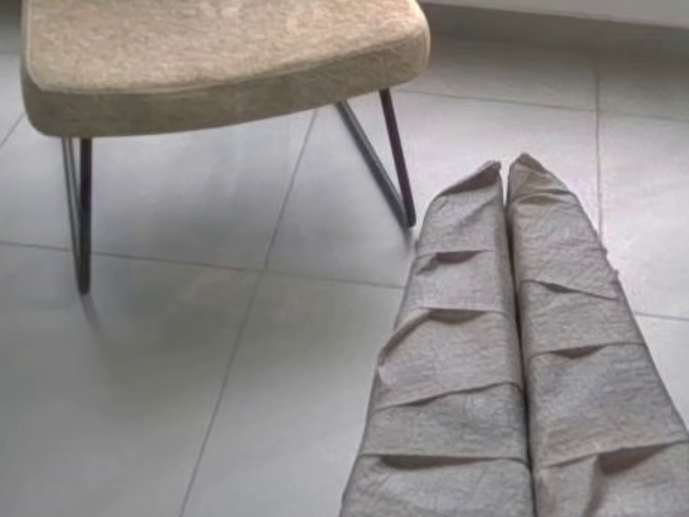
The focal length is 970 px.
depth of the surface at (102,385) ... 1.46 m.
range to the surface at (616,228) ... 1.61 m.
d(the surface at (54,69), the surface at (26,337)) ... 0.42 m.
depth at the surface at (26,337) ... 1.53 m.
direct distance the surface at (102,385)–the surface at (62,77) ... 0.44 m.
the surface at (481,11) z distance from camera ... 2.00 m.
